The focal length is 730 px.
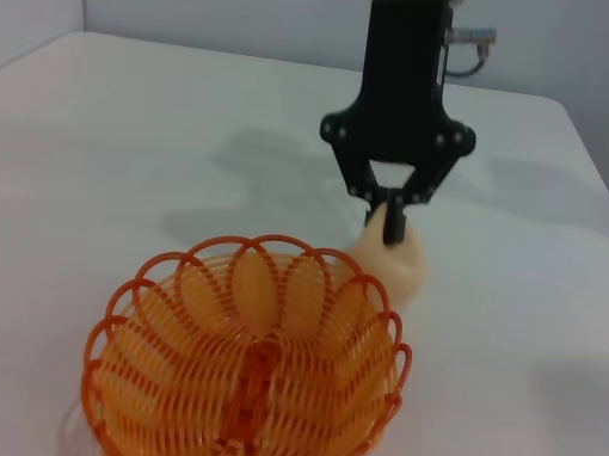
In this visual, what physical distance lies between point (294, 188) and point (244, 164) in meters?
0.06

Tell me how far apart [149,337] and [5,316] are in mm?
106

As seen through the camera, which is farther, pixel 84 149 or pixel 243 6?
pixel 243 6

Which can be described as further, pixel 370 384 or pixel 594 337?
pixel 594 337

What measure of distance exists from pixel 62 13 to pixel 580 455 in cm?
72.5

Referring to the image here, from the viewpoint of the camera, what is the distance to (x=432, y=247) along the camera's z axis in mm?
509

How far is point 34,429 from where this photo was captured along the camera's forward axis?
0.33 m

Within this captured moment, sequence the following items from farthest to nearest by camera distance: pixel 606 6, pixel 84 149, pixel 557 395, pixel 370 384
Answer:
pixel 606 6, pixel 84 149, pixel 557 395, pixel 370 384

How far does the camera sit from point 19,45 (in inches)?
30.00

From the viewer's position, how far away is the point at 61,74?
0.75 m

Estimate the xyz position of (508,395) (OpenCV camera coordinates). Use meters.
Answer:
(0.105, 0.087, 0.379)

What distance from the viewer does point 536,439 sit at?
0.35 m

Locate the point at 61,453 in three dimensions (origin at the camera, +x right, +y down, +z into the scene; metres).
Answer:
(-0.104, 0.097, 0.318)

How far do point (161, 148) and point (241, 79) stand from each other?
0.21m

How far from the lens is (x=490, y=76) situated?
2.778 ft

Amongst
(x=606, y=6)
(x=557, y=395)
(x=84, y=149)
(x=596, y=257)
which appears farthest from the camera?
(x=606, y=6)

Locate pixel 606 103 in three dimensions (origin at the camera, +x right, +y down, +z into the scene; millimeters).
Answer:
(346, -144, 837)

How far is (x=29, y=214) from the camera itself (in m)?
0.49

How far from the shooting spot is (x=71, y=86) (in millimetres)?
719

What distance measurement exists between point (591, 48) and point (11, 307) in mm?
676

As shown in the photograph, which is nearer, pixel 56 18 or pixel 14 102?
pixel 14 102

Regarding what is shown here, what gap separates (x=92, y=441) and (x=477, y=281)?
0.26 m

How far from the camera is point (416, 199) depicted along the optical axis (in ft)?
1.42
